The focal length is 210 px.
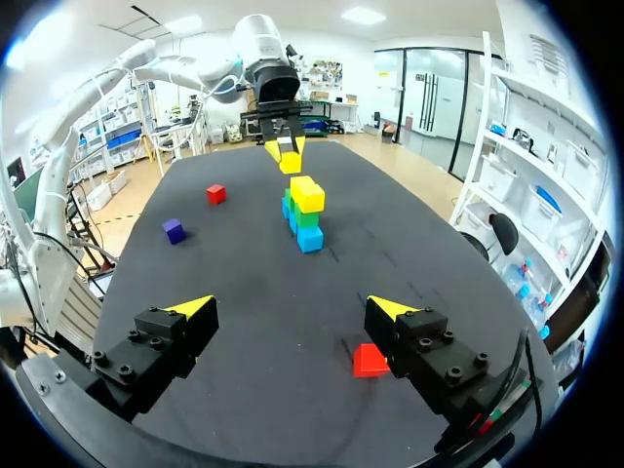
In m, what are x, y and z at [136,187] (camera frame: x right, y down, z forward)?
(-2.290, -0.568, 2.208)

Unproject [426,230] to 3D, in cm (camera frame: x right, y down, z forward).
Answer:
(25.4, 0.5, 35.6)

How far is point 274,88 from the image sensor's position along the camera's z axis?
280mm

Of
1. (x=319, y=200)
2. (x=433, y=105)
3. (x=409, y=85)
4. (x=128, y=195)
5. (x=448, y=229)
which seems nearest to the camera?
(x=319, y=200)

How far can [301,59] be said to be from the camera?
3283 millimetres

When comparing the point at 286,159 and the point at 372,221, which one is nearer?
the point at 286,159

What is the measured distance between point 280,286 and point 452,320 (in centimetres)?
24.5

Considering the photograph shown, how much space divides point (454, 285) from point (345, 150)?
625 millimetres

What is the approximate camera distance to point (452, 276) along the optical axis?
0.261 metres

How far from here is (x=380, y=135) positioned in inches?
167.44

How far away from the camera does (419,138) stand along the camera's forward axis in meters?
3.379

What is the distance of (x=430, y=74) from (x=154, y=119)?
5476mm

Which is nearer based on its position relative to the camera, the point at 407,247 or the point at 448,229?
the point at 407,247

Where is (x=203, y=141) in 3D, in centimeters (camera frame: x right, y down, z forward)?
(-162.3, -145.8, 300.7)

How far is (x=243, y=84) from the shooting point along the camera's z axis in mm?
320

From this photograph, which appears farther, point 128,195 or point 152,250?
point 128,195

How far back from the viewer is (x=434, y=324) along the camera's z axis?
0.194 ft

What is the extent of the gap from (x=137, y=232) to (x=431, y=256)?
567 millimetres

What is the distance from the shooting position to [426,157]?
10.993 ft

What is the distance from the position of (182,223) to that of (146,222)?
105 millimetres

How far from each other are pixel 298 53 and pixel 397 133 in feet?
9.129

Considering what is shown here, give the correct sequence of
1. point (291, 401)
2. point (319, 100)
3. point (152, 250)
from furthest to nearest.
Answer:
point (319, 100)
point (152, 250)
point (291, 401)

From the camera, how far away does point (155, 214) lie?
1.275 ft
